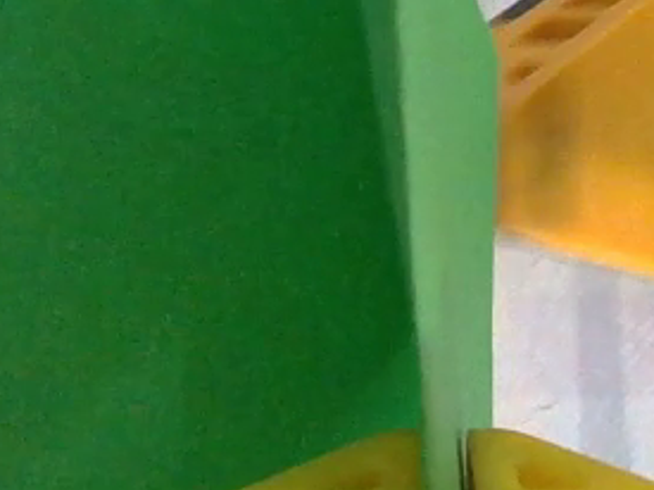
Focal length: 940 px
[INFO] real distance point (605, 174) to point (564, 53): 1.8 cm
[INFO] camera-to-point (552, 70) distance: 11.8 cm
[INFO] point (605, 174) distance from viewpoint: 12.5 cm
[INFO] which nearer point (524, 158) vs point (586, 424): point (524, 158)
